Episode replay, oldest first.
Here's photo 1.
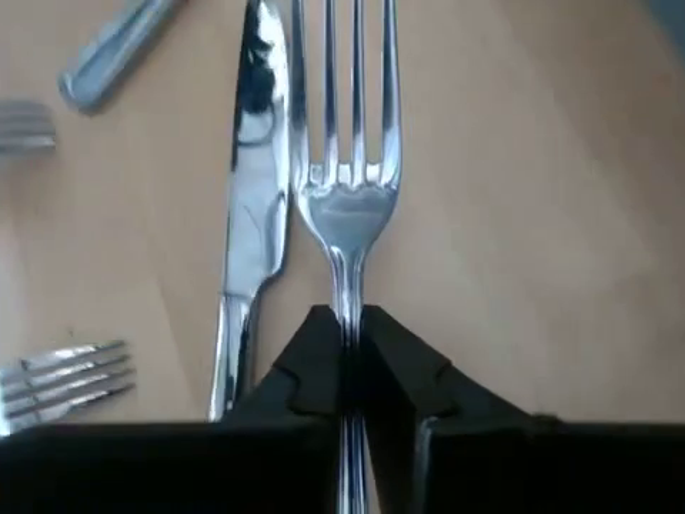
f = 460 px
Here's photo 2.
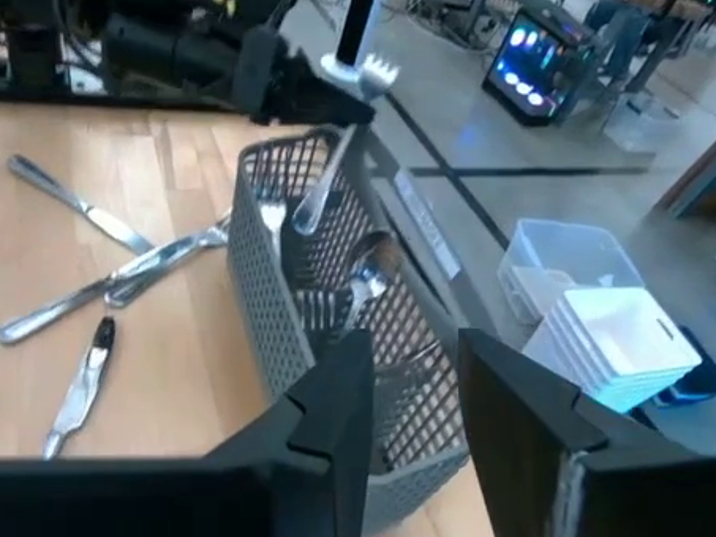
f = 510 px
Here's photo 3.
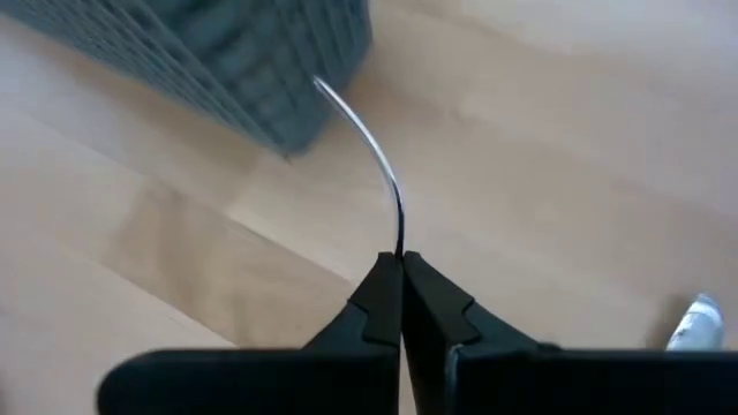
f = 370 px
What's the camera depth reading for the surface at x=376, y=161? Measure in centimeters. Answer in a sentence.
Its depth is about 18.0cm.

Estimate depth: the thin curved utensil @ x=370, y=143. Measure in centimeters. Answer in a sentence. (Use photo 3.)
I'd say 18.2cm.

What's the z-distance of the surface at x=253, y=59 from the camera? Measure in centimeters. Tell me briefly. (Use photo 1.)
Estimated at 16.1cm.

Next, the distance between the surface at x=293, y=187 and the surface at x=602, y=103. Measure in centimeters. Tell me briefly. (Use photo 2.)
Estimated: 341.7cm.

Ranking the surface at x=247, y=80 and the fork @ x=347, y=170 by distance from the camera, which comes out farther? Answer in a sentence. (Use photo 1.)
The more distant is the surface at x=247, y=80.

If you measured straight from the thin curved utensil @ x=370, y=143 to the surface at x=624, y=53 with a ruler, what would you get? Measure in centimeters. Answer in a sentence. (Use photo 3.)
They're about 12.9cm apart.

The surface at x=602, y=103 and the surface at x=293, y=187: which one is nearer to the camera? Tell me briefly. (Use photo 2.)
Closer: the surface at x=293, y=187

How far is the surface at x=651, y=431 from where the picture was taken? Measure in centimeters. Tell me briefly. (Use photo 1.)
About 3.7cm from the camera.

